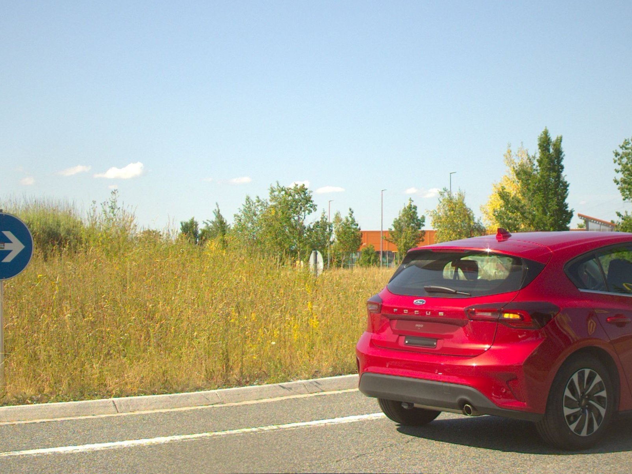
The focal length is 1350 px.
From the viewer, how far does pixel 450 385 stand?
335 inches

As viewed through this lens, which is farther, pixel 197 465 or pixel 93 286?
pixel 93 286

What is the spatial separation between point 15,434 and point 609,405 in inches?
168

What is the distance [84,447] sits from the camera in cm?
936

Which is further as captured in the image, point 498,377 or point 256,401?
point 256,401

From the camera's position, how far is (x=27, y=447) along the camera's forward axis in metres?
9.32

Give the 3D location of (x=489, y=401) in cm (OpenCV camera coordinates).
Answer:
(108, 101, 843)

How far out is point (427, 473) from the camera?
8.30m

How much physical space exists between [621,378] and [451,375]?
1.30m

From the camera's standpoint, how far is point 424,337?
8.70 meters

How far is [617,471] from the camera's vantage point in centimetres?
822

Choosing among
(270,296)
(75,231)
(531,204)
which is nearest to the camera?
(270,296)

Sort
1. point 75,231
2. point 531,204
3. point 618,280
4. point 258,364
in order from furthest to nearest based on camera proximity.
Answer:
point 531,204, point 75,231, point 258,364, point 618,280

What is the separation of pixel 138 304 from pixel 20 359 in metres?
2.94

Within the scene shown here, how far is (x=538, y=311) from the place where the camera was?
8.70 m

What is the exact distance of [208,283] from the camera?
56.2 feet

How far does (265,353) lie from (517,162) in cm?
6463

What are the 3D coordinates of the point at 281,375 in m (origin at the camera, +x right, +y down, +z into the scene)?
(-0.32, 1.28, 12.64)

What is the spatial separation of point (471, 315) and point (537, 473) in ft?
3.48

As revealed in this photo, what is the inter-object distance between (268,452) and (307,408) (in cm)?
216

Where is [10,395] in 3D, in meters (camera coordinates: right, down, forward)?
(-2.50, 1.29, 11.11)

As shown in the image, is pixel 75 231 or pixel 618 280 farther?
pixel 75 231

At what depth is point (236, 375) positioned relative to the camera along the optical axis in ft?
41.4
